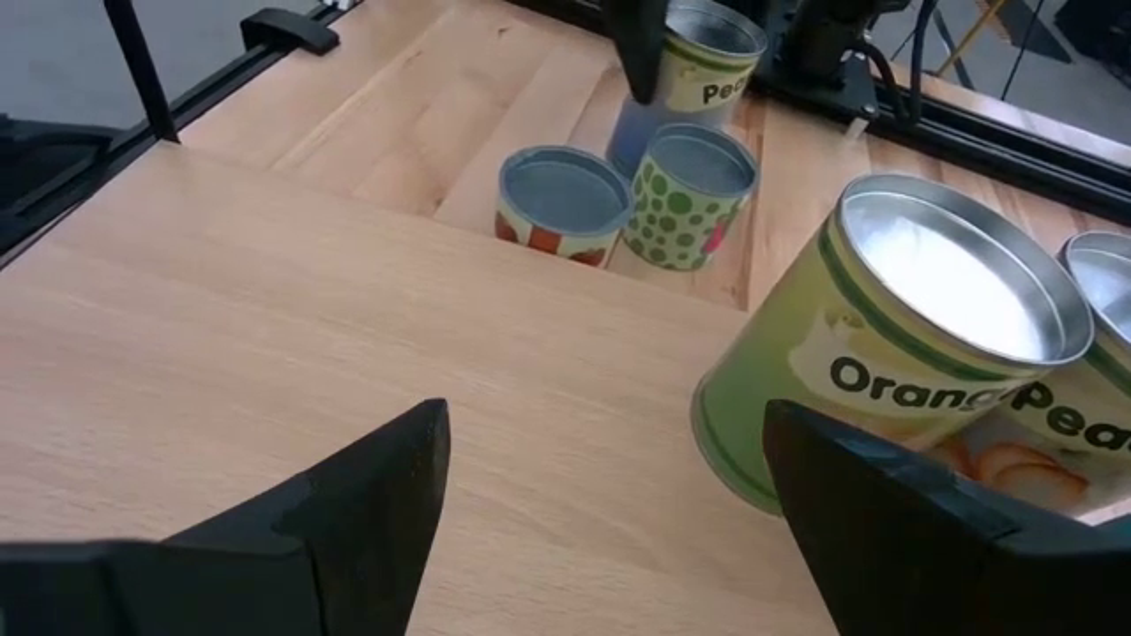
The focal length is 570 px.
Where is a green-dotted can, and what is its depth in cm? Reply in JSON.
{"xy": [697, 175], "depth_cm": 31.0}
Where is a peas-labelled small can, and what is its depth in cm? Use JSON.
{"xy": [1047, 449], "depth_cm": 16.1}
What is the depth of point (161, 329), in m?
0.192
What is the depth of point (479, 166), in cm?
34.8
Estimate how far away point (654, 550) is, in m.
0.183
